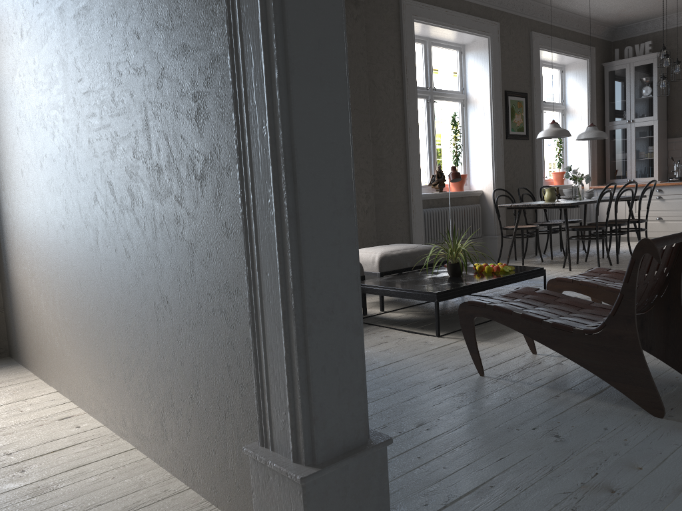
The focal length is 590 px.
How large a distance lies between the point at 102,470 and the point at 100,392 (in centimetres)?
51

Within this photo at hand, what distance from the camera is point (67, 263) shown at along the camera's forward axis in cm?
272

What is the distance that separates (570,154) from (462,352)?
6.84 m

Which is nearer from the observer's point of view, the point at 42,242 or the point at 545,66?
the point at 42,242

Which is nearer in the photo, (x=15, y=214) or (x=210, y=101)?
(x=210, y=101)

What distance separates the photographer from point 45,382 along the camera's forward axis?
3279 mm

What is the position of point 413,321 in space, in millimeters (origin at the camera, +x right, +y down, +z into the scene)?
(341, 483, 4296)

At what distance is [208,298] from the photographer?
1.73 m

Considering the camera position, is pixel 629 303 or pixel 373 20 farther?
pixel 373 20

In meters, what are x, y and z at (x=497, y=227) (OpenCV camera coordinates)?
(1.68, -0.36, 7.54)

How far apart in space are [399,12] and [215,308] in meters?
5.35

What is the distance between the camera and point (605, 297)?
11.0ft

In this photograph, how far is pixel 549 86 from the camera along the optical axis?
1561cm

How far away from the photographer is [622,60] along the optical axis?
8983 mm

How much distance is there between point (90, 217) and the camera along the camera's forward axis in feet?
7.93

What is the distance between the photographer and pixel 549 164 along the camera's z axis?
15796 millimetres

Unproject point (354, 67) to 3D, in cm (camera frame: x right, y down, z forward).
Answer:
(-11, -178, 559)

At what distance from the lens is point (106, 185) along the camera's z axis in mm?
2238

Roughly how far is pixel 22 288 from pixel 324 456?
2766mm

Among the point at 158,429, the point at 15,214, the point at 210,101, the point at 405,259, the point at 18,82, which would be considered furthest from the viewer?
the point at 405,259

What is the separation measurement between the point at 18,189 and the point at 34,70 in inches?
30.9

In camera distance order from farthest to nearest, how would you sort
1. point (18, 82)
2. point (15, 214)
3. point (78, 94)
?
point (15, 214) → point (18, 82) → point (78, 94)

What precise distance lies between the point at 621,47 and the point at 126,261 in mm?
9357
